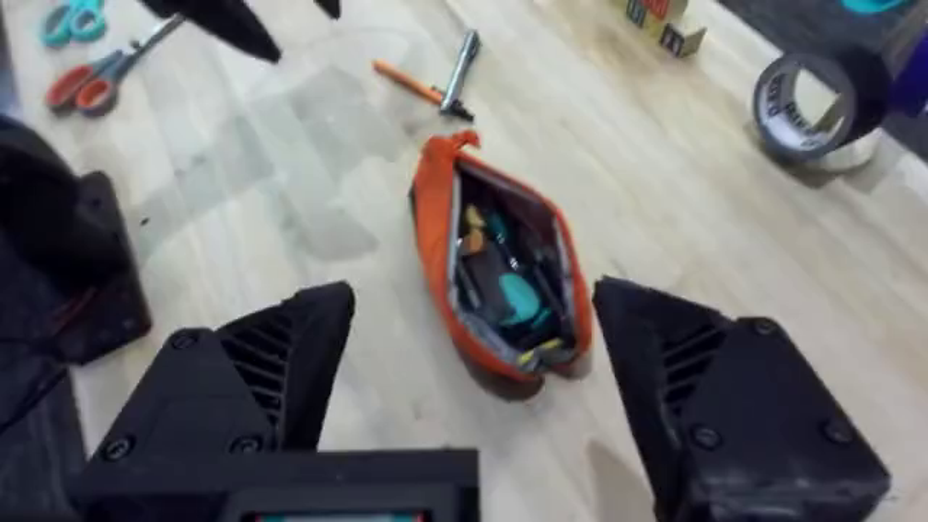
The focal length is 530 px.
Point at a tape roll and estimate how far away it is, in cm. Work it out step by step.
Position in the image: (851, 71)
Endpoints: (818, 55), (826, 152)
Size in pixels = sqrt((826 - 818)^2 + (152 - 55)^2) = 97 px
Actual size ≈ 8.0 cm
Depth = focal length * actual size / size in pixels = 530 * 8.0 / 97 = 43.7 cm
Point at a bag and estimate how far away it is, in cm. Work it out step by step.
Position in the image: (508, 284)
Endpoints: (460, 133), (536, 380)
Size in pixels = sqrt((536 - 460)^2 + (380 - 133)^2) = 258 px
Actual size ≈ 20.3 cm
Depth = focal length * actual size / size in pixels = 530 * 20.3 / 258 = 41.7 cm
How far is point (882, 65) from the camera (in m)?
0.421
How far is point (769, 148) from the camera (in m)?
0.518
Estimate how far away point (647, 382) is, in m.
0.133
